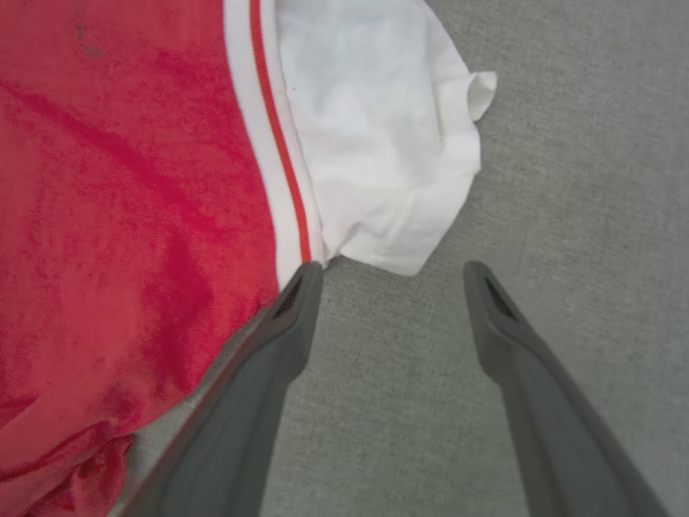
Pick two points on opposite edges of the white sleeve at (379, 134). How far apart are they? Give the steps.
Physical size ≈ 7.0 cm
Endpoints: (297, 134), (478, 134)
Apparent size = 478 - 297 = 181 px
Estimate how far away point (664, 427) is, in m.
0.15
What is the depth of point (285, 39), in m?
0.12
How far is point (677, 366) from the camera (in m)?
0.16
